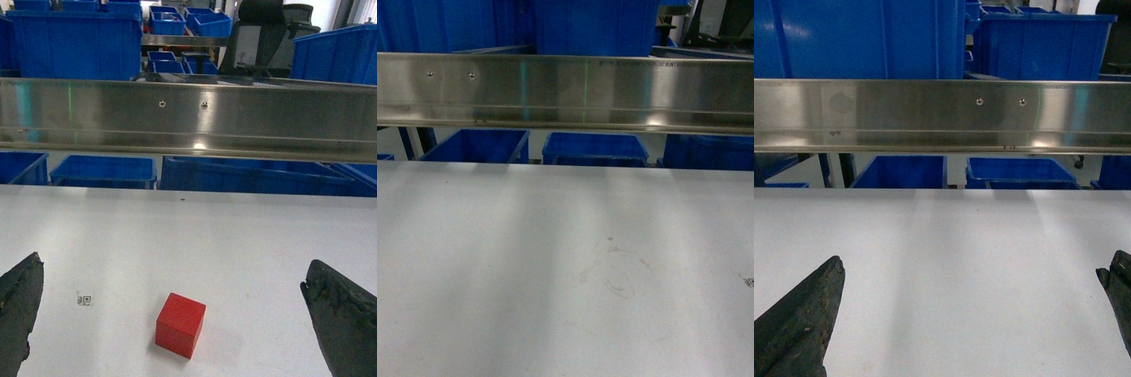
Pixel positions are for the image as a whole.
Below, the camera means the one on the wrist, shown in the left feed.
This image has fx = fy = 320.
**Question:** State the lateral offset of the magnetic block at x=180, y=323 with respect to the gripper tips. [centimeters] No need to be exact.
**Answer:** Should be 2cm right.

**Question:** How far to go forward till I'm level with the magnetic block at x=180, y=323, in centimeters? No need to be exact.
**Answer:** 11cm in the pointing direction.

